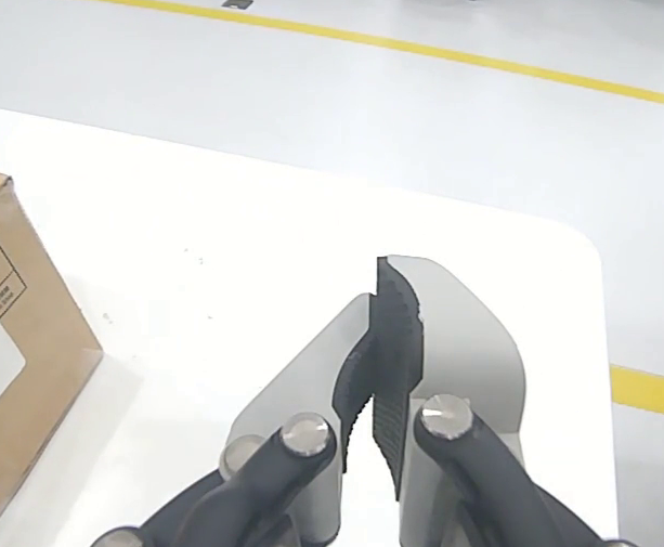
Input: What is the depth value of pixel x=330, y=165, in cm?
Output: 163.0 centimetres from the camera.
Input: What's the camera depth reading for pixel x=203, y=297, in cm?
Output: Depth: 45.8 centimetres.
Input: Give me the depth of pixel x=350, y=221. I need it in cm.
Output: It's about 52.5 centimetres away.
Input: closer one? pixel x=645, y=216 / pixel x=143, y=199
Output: Pixel x=143, y=199, it seems.
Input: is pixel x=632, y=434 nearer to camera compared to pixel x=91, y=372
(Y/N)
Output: N
